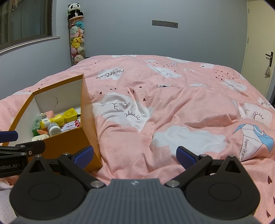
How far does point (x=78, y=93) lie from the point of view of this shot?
0.420 metres

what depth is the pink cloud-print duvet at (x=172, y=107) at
0.383 metres

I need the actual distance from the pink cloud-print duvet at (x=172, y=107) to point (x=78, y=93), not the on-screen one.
0.320 metres

